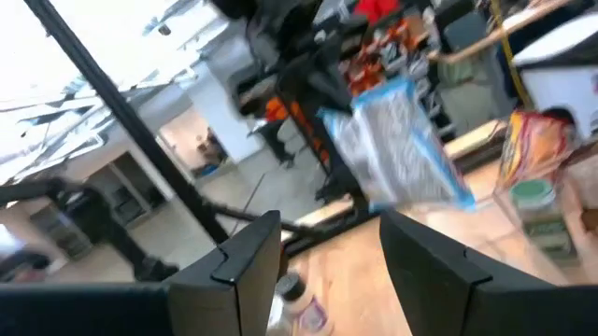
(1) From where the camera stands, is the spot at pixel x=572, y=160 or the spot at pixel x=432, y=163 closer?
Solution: spot at pixel x=432, y=163
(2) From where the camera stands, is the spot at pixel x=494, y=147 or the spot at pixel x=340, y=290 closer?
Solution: spot at pixel x=340, y=290
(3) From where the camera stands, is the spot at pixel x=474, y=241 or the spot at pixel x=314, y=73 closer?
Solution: spot at pixel x=314, y=73
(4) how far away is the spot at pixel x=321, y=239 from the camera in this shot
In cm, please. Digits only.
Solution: 75.0
